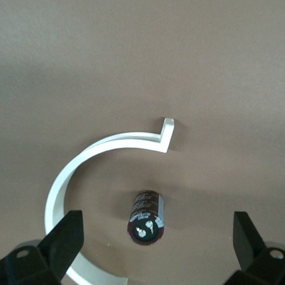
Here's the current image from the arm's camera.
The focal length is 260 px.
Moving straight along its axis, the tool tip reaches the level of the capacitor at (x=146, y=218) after 0.03 m.
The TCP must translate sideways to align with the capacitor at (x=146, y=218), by 0.01 m left.
